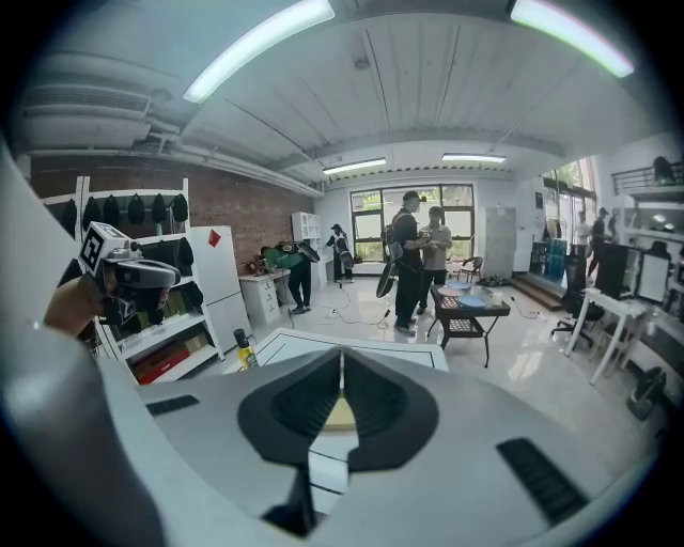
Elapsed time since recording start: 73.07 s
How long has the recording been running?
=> It has been running for 73.07 s.
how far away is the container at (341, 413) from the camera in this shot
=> approximately 1.2 ft
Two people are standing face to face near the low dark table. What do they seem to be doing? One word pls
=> Talking
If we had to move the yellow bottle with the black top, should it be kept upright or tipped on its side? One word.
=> Upright
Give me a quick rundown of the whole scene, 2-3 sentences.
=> It's a bright indoor workspace with a brick wall on the left, white shelving, a white fridge and large windows at the back. Several people are around the room, some standing near a low dark table and one bending over a white desk. A dark gripper is in the foreground over a white surface.
